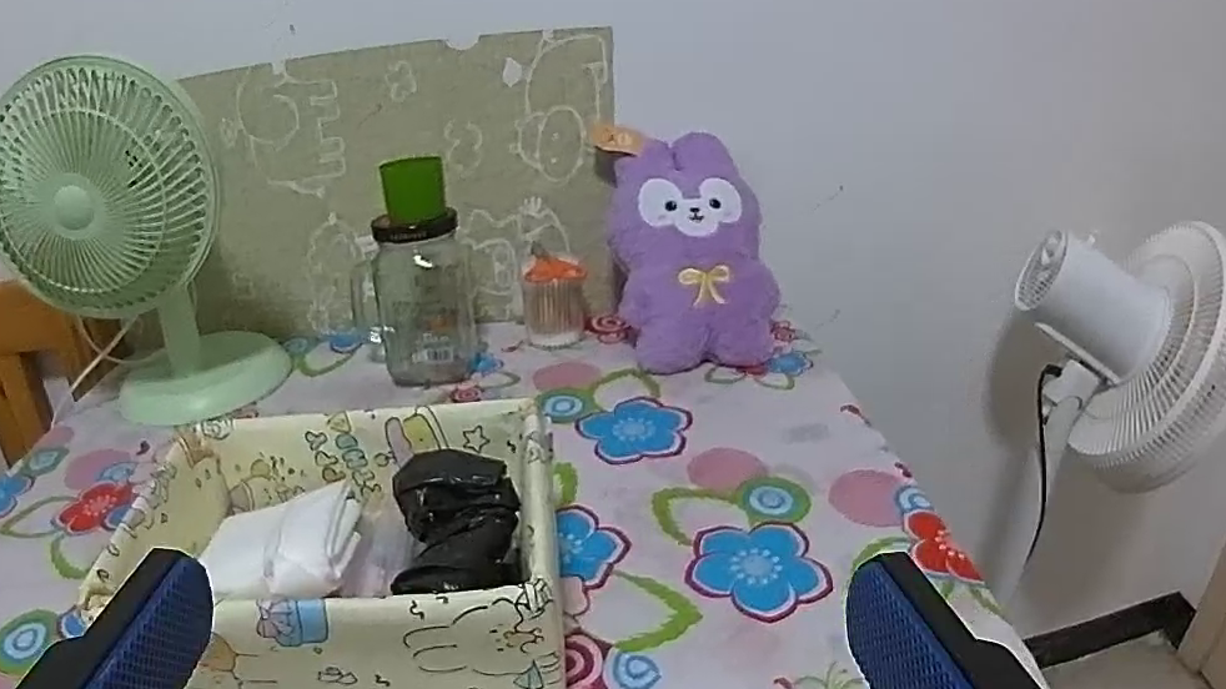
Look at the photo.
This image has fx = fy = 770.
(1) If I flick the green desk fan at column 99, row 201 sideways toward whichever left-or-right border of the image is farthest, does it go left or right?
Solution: right
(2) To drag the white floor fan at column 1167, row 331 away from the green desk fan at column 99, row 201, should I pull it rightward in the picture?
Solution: yes
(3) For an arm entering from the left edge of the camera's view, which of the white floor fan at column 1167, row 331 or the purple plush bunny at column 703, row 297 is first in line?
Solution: the purple plush bunny
